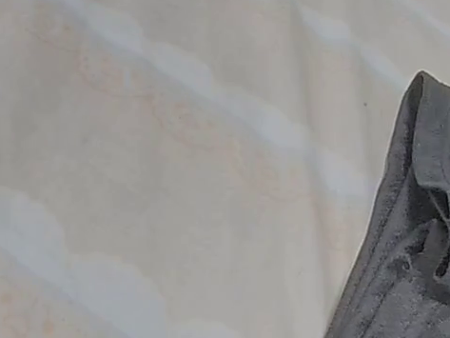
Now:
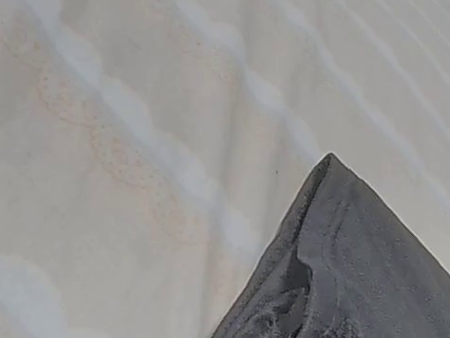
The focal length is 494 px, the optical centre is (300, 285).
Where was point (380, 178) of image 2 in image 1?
out of view
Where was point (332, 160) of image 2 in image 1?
[424, 78]
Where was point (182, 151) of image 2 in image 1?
[256, 102]
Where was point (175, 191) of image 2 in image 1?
[260, 145]
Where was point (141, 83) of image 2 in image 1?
[191, 41]
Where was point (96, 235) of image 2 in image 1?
[182, 210]
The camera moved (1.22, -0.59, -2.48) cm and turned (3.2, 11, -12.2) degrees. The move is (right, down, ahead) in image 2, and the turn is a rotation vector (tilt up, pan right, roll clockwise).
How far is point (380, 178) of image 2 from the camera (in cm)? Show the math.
In image 1: out of view, so can't triangulate
Estimated depth ≈ 26.0 cm
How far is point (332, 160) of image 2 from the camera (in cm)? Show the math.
In image 1: (424, 78)
Lens distortion: too large to triangulate
Estimated depth ≈ 21.6 cm
